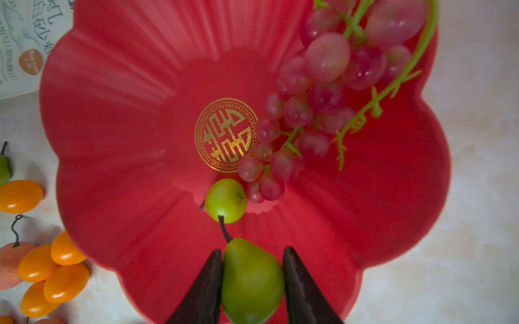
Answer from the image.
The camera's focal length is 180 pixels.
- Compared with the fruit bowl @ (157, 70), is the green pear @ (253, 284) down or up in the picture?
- Down.
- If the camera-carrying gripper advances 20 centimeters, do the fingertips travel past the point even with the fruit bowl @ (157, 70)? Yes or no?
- Yes.
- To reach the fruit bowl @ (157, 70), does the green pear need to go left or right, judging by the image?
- Left.
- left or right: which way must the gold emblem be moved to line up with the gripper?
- Right.
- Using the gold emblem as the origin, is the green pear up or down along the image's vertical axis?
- Down.
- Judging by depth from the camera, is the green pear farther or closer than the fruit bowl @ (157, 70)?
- Closer.
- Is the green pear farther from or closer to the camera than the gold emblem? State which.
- Closer.
